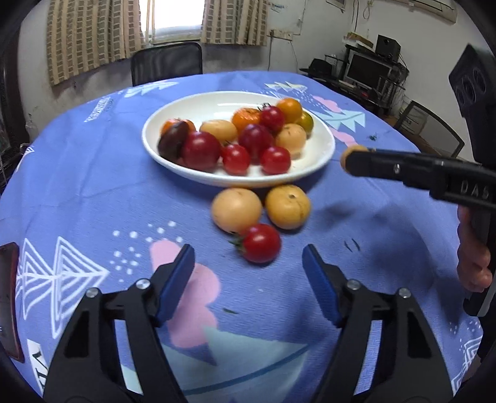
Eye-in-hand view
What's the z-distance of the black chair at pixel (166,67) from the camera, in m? 0.837 m.
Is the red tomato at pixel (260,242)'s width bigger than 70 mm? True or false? False.
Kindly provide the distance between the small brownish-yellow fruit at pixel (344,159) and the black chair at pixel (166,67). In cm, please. 114.7 cm.
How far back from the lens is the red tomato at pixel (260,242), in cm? 13.0 cm.
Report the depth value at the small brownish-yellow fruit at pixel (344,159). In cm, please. 12.8 cm.
